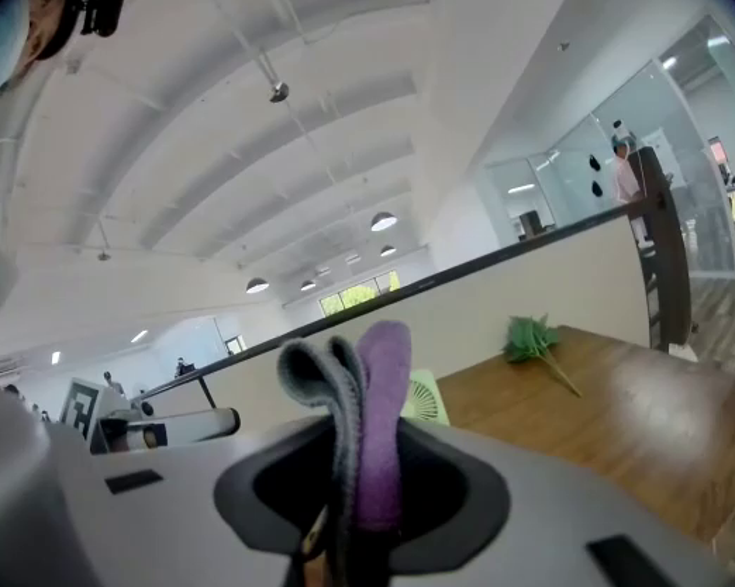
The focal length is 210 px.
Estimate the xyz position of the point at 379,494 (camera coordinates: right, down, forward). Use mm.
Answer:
(5, 84, 67)

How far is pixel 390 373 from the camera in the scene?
0.098 m

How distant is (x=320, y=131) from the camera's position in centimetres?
293.3

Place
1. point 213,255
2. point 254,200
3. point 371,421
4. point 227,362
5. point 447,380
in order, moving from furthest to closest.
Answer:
point 213,255 > point 254,200 > point 227,362 > point 447,380 > point 371,421

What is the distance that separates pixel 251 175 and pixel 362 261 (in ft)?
12.184

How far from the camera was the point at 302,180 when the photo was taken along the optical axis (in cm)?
380.6

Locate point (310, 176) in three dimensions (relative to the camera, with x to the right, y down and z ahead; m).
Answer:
(-1.092, -2.269, 3.796)

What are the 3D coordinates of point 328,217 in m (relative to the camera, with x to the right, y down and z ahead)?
(-0.968, -1.920, 5.181)

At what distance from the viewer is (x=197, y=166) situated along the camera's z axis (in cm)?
256.7

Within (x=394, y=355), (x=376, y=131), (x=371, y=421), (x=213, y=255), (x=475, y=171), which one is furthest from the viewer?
(x=213, y=255)

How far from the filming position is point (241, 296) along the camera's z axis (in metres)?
5.447

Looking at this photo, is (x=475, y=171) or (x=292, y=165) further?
(x=292, y=165)

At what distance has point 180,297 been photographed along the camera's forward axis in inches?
150.97

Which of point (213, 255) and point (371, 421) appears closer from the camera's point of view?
point (371, 421)

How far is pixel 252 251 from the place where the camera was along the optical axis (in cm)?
510.4

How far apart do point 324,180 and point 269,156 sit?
124.6 cm

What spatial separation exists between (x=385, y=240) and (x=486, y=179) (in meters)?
3.510

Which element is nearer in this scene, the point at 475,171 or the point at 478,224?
the point at 475,171

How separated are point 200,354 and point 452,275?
262.53 inches

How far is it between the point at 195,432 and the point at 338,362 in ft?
0.535

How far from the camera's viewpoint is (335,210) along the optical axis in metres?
4.967

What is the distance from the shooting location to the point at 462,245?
416.5 centimetres

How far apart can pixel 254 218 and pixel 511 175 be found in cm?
516.5
